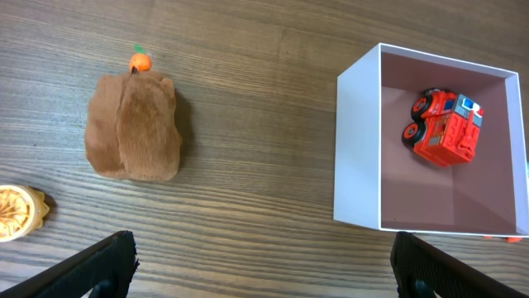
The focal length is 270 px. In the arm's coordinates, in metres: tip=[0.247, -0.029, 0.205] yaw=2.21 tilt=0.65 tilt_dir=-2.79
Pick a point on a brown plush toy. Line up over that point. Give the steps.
Brown plush toy: pixel (134, 128)
Spot straight below the gripper: (222, 208)
Offset right in the image ~ -0.079 m
Offset up in the image ~ 0.069 m
Image right, in the arm's axes = (cos(yaw), sin(yaw)) = (cos(2.21), sin(2.21)) = (-0.597, 0.803)
Image up, in the arm's axes = (-sin(yaw), cos(yaw)) = (-0.803, -0.597)
Move = offset right * image right + offset up * image up = -0.079 * (-0.597, 0.803) + 0.069 * (-0.803, -0.597) = (-0.008, -0.105) m
Target = tip + move = (0.247, -0.029) + (-0.008, -0.105) = (0.239, -0.134) m
Distance to move = sqrt((-0.008)**2 + (-0.105)**2) = 0.105 m
Lined up before the move (within 0.02 m)? 0.105 >= 0.02, so no
